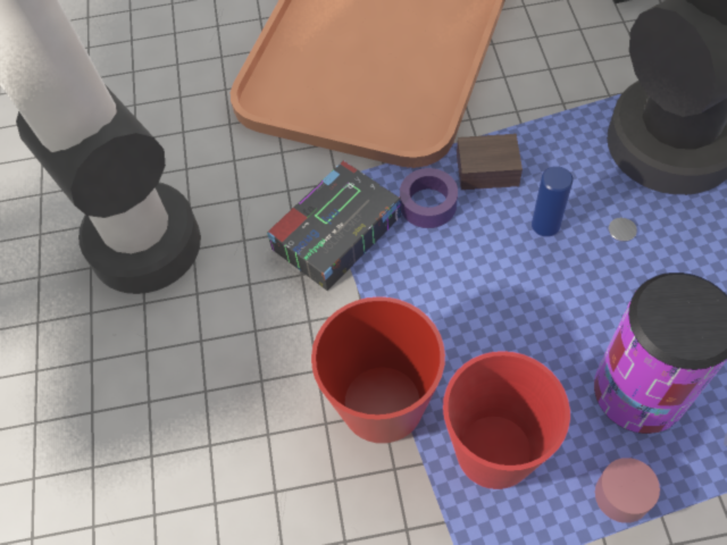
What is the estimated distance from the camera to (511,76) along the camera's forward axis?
76.3cm

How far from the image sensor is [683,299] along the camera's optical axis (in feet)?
1.65

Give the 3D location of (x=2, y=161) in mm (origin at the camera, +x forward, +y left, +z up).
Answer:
(745, 325, 100)

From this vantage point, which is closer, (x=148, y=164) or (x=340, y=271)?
(x=148, y=164)

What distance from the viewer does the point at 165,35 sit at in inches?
32.04

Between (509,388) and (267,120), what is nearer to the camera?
(509,388)

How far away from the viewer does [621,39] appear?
77.9 centimetres

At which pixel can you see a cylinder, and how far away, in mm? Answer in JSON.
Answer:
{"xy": [551, 201], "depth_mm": 630}

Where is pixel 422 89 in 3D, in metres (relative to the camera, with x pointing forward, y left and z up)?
(0.757, -0.054, 0.168)

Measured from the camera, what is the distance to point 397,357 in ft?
1.98

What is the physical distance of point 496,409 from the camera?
0.59m

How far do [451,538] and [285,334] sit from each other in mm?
197

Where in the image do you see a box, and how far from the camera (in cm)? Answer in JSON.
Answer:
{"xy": [335, 224], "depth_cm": 65.8}

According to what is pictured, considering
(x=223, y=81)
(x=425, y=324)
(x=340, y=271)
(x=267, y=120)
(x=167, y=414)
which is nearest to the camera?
(x=425, y=324)

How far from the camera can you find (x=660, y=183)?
676 mm

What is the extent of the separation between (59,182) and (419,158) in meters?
0.30

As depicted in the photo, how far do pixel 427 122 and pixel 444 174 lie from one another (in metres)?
0.07

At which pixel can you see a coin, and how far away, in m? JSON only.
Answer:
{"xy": [623, 229], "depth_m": 0.671}

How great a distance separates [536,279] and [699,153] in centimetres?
16.7

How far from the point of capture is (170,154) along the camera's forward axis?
0.74 meters
